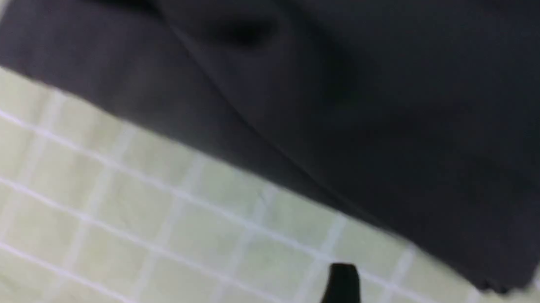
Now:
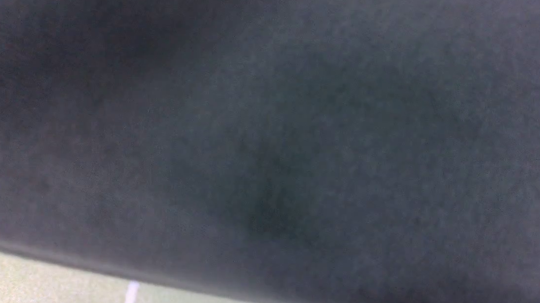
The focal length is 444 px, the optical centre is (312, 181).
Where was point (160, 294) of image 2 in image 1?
[366, 236]
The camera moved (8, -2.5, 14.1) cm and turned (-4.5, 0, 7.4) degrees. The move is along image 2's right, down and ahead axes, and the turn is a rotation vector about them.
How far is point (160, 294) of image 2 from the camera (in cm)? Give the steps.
In image 1: (366, 236)
Lens distortion: small
Without the rotation = (366, 236) rotated by (4.5, 0, -7.4) degrees = (370, 194)
Shift in x = 370 - 160 = 210 px
Pixels from centre = 370 - 312 = 58 px
Depth = (focal length · move right - pixels from centre · move ahead) / shift = (444 · 8 - 58 · 14.1) / 210 = (3552 - 817.8) / 210 = 2734.2 / 210 = 13.0 cm
